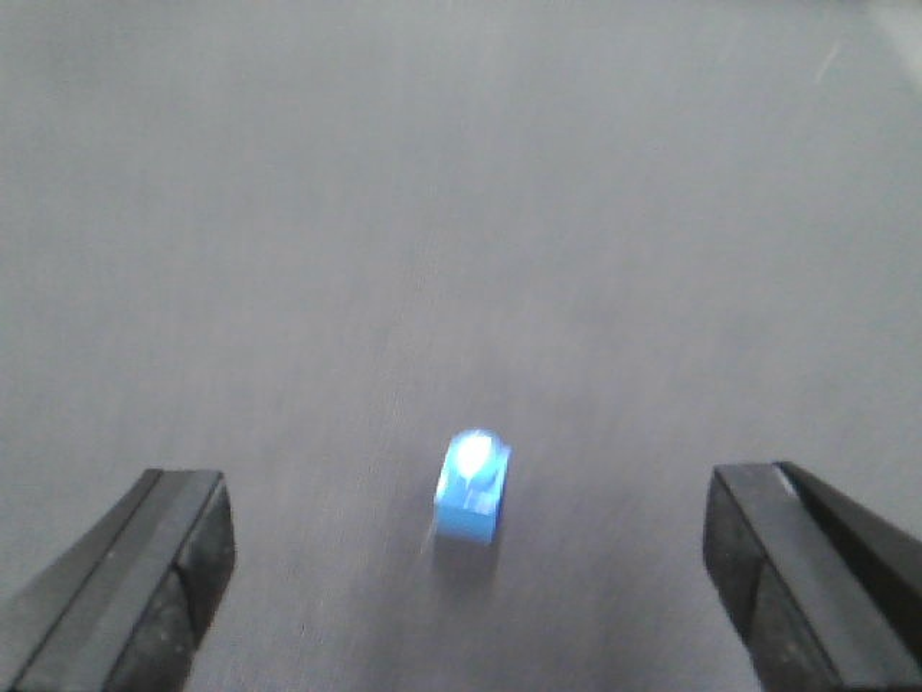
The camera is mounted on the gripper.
To grasp the bright blue block, the gripper must open about 3.3 cm.
The estimated depth of the bright blue block from the camera is 35.7 cm.
